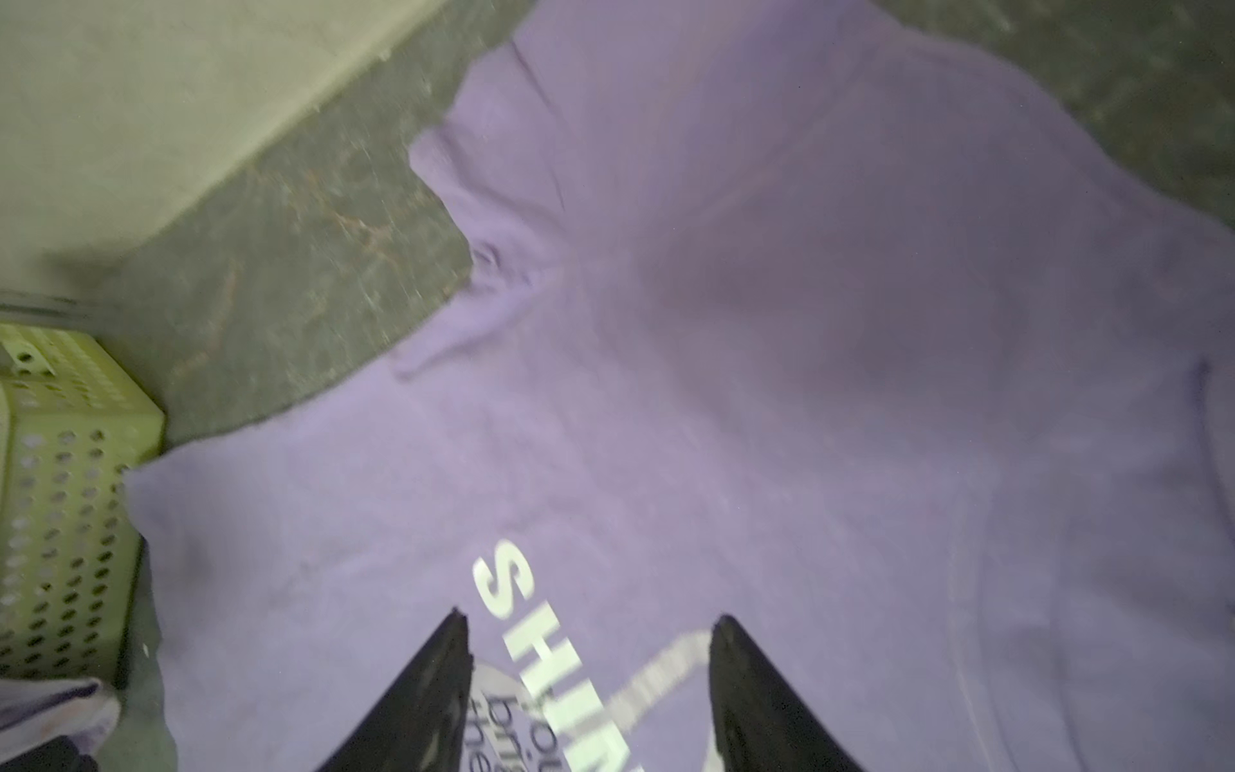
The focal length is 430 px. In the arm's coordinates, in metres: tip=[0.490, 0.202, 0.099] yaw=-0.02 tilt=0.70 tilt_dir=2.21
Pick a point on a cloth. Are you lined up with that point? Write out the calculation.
Cloth: pixel (808, 381)
Going straight down, the gripper lands at: (683, 538)
Error right in the image ≈ 0.046 m
Error up in the image ≈ 0.056 m
Image right, in the arm's axes = (cos(yaw), sin(yaw)) = (cos(-0.02), sin(-0.02)) = (1.000, -0.020)
Image up, in the arm's axes = (-sin(yaw), cos(yaw)) = (0.020, 1.000)
Move = error right × image right + error up × image up = 0.046 × (1.000, -0.020) + 0.056 × (0.020, 1.000) = (0.047, 0.055) m
Target = tip + move = (0.490, 0.202) + (0.047, 0.055) = (0.537, 0.257) m
Length of the move = √(0.047² + 0.055²) = 0.072 m
Lined up (within 0.02 m)? 0.072 ≥ 0.02, so no
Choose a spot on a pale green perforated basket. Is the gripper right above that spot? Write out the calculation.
Pale green perforated basket: pixel (79, 419)
Going straight down, the gripper lands at: (683, 538)
Error right in the image ≈ -0.426 m
Error up in the image ≈ 0.043 m
Image right, in the arm's axes = (cos(yaw), sin(yaw)) = (cos(-0.02), sin(-0.02)) = (1.000, -0.020)
Image up, in the arm's axes = (-sin(yaw), cos(yaw)) = (0.020, 1.000)
Move = error right × image right + error up × image up = -0.426 × (1.000, -0.020) + 0.043 × (0.020, 1.000) = (-0.425, 0.052) m
Target = tip + move = (0.490, 0.202) + (-0.425, 0.052) = (0.065, 0.254) m
Length of the move = √((-0.425)² + 0.052²) = 0.428 m
Lined up (within 0.02 m)? 0.428 ≥ 0.02, so no
